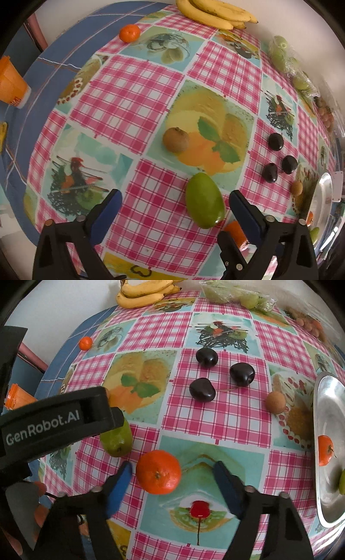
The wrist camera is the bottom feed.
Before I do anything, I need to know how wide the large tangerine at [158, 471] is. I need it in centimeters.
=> 3.9 cm
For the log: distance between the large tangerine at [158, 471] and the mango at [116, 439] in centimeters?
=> 5.1 cm
